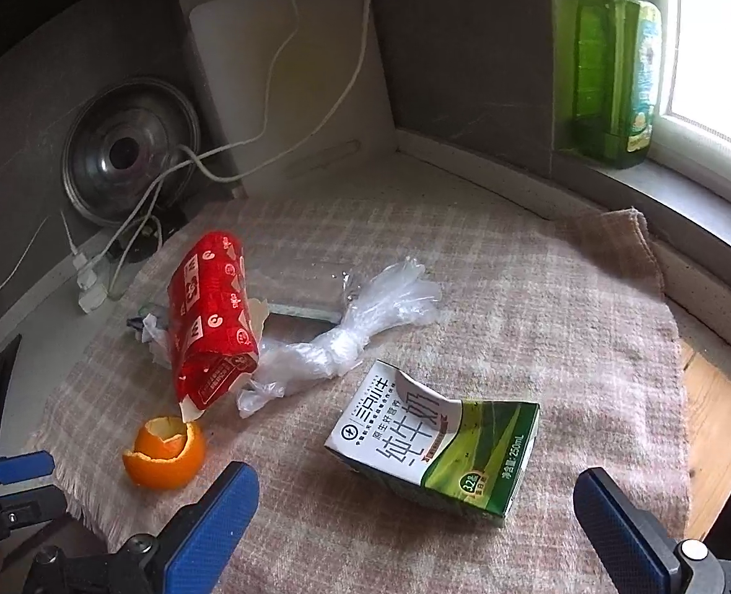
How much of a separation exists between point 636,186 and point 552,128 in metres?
0.114

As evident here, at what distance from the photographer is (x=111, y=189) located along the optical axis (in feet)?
2.035

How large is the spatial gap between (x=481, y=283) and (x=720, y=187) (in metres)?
0.335

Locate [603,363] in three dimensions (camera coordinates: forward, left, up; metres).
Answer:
(0.274, -0.200, -0.052)

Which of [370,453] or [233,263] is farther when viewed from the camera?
[233,263]

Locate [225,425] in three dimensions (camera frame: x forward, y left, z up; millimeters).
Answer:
(283, 116, -99)

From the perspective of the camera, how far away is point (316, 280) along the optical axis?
1.381 feet

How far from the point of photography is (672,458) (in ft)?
0.651

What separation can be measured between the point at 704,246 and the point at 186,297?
48.5 cm

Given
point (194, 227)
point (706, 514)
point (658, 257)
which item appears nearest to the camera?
point (706, 514)

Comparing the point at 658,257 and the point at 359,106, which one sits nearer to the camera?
the point at 658,257

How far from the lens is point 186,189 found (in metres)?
0.740

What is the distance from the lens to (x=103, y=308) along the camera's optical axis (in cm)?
45.0

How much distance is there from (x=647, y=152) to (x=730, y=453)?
369 mm

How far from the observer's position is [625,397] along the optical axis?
24.6 centimetres

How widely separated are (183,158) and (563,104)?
26.56 inches

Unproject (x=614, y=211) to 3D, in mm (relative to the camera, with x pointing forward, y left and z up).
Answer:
(355, -272, 107)

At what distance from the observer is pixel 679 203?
29.6 cm

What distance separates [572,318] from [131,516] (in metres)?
0.423

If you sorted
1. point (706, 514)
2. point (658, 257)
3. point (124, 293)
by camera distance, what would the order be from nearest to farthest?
point (706, 514) → point (658, 257) → point (124, 293)

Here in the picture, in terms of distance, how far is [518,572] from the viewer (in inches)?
6.61

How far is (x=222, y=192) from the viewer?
58.8 centimetres

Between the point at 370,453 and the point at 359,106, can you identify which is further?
the point at 359,106
